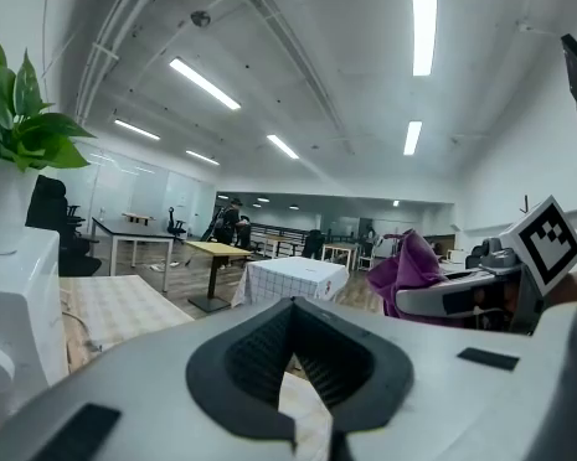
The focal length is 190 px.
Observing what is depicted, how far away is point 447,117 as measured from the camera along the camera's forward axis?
7.565 ft

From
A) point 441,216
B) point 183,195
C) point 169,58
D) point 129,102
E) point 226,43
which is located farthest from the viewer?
point 183,195

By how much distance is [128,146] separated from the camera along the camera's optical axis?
374.3cm

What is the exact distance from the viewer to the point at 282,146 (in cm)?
369.7

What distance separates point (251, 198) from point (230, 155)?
65.10 inches

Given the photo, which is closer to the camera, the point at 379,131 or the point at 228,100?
the point at 228,100

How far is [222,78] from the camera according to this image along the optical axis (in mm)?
2660

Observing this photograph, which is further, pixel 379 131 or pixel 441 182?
pixel 441 182

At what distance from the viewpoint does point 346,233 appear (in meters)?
5.202

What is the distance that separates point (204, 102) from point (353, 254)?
5549mm

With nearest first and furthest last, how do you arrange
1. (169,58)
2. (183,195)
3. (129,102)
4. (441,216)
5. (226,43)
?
(226,43) → (169,58) → (129,102) → (441,216) → (183,195)

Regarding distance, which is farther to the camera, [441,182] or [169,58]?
[441,182]

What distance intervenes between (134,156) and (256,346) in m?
5.977

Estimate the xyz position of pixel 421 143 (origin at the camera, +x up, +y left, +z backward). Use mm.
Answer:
(1833, -2916, -3297)

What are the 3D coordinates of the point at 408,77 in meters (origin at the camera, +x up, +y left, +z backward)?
(2.096, -1.715, -1.832)

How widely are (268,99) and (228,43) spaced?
1413mm

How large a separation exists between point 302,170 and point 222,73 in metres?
3.127

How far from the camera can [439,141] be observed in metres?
3.036

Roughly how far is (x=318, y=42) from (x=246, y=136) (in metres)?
3.622

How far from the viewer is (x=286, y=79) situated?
8.399 feet

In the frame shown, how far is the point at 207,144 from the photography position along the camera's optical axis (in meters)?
5.345

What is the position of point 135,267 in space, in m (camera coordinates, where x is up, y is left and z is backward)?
(-0.664, 2.482, -2.580)

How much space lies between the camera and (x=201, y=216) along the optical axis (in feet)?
18.221
